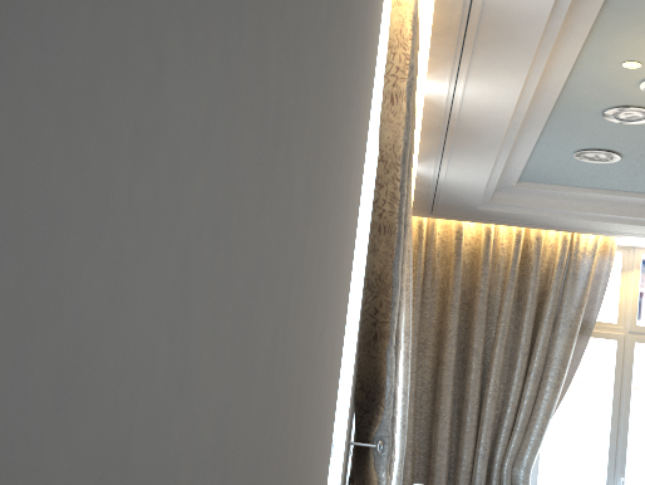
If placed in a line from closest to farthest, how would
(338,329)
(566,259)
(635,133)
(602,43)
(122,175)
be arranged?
(122,175), (338,329), (602,43), (635,133), (566,259)

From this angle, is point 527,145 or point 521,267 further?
point 521,267

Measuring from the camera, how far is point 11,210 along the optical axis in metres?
0.61

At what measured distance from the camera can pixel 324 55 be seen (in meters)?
2.36

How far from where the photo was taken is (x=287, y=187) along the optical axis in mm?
1943

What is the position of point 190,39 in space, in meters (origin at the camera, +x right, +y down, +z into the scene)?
(-0.12, -0.19, 1.02)

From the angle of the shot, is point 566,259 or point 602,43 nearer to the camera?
point 602,43

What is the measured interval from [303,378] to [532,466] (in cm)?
962

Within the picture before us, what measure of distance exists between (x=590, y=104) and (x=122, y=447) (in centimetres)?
843

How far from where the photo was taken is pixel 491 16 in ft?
22.2

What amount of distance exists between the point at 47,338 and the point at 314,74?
5.10ft

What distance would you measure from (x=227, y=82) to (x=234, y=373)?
46 cm

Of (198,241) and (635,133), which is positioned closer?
(198,241)

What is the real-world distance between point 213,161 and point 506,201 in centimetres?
1071

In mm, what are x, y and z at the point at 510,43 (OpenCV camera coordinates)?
(1192, -1265, 7151)

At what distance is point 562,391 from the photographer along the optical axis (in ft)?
40.1

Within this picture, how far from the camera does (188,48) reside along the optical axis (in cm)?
102

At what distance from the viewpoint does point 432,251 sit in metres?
12.6

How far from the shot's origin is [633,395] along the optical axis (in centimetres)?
1877

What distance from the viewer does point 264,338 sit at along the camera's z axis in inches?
72.0

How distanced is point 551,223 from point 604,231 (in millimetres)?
615

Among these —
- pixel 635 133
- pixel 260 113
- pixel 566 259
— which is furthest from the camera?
pixel 566 259

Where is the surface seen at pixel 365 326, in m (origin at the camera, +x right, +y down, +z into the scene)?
(0.24, 0.47, 6.20)
